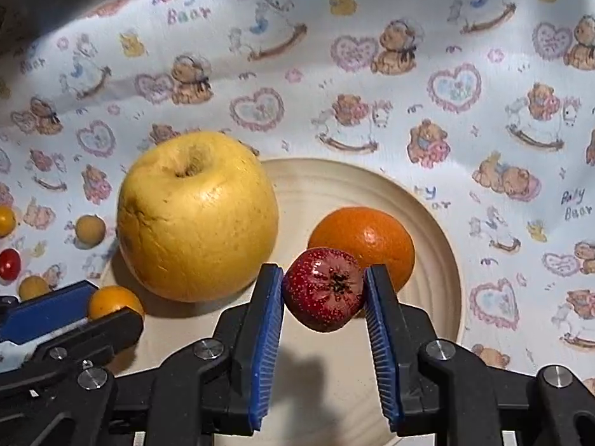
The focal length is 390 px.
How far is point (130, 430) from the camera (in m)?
0.06
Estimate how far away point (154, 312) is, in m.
0.20
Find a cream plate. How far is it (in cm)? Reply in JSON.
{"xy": [325, 421], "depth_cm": 14.7}
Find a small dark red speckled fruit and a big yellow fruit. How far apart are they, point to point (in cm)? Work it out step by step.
Small dark red speckled fruit: pixel (321, 286), depth ≈ 11.0 cm
Big yellow fruit: pixel (198, 206), depth ≈ 16.5 cm
Difference across the image ≈ 5.8 cm
Depth difference = 16.5 - 11.0 = 5.5 cm
Distance = sqrt(difference across the image^2 + depth difference^2) = sqrt(5.8^2 + 5.5^2) = 8.0 cm
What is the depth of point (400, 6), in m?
0.21
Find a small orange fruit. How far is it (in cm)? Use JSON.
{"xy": [106, 300], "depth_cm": 15.6}
